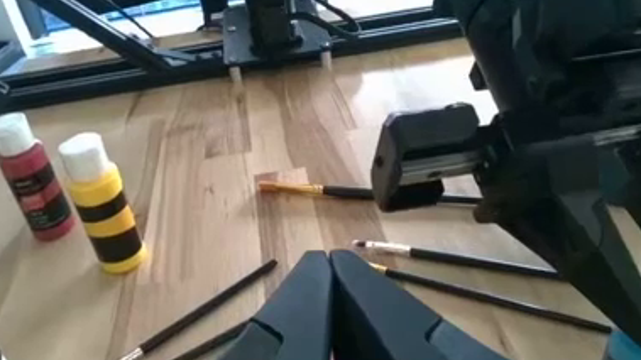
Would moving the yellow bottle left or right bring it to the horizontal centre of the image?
right
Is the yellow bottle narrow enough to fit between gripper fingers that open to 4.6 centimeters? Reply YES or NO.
YES
